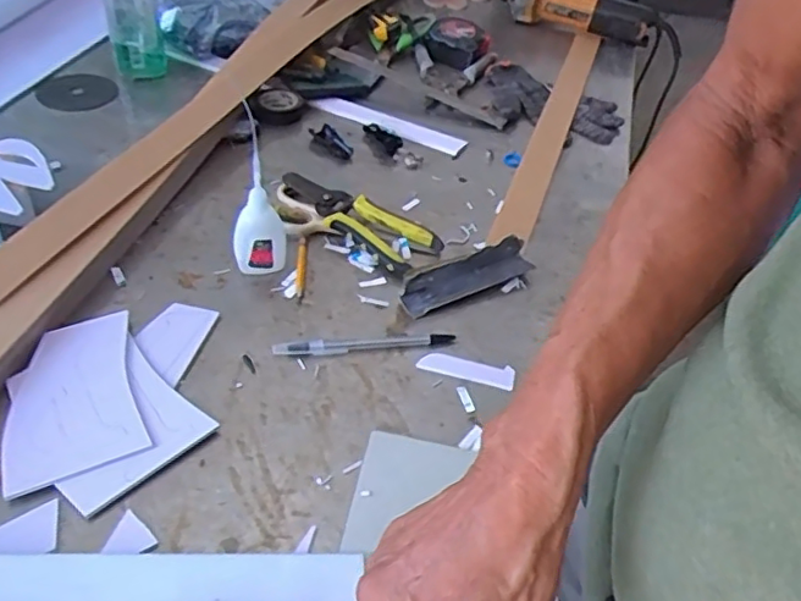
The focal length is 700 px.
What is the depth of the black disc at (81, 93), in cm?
81.6
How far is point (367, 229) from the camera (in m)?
0.670
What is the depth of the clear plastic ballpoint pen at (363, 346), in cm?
57.2
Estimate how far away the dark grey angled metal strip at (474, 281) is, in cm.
63.1
